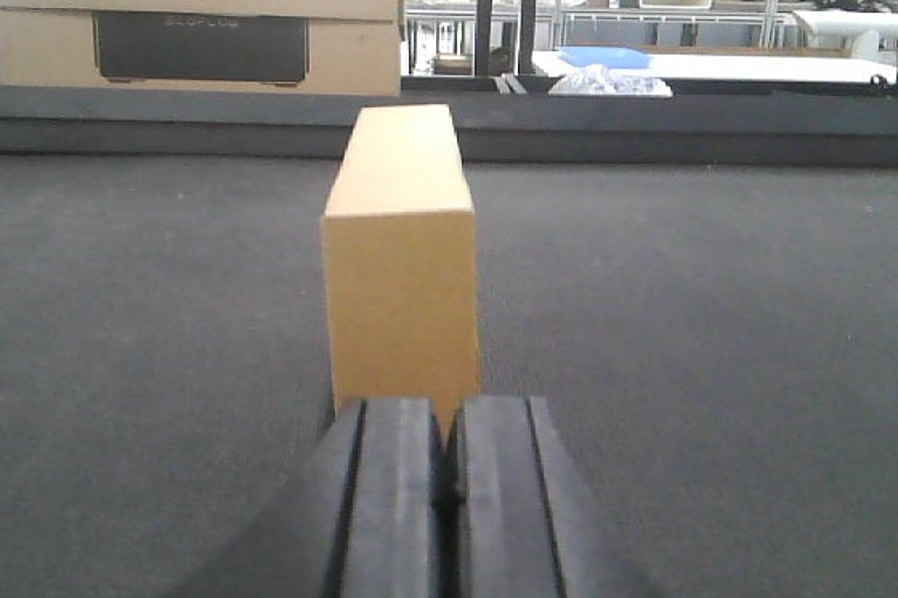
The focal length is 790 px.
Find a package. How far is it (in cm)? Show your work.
Pixel: (403, 276)
Endpoints: (324, 270), (474, 265)
Span in pixels = sqrt((474 - 324)^2 + (270 - 265)^2) = 150 px
Real span: about 5.2 cm
Depth = focal length * real span / span in pixels = 790 * 5.2 / 150 = 27.4 cm
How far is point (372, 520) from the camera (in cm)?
9.0
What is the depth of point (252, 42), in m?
0.952
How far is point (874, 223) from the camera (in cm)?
77.9
